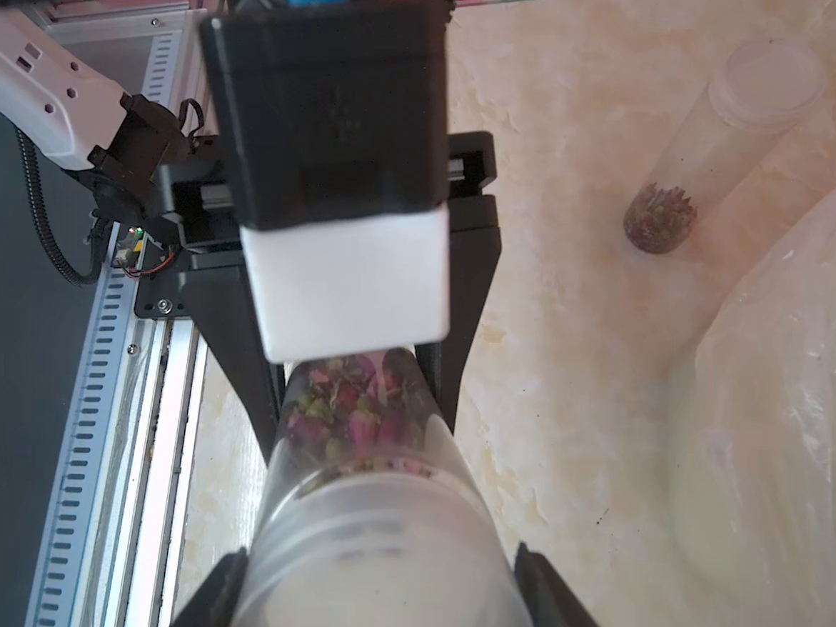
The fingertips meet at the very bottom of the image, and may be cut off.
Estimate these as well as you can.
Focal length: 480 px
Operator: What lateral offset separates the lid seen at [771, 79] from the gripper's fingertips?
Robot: right: 22.8 centimetres
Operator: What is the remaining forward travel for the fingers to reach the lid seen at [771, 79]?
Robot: 24.7 centimetres
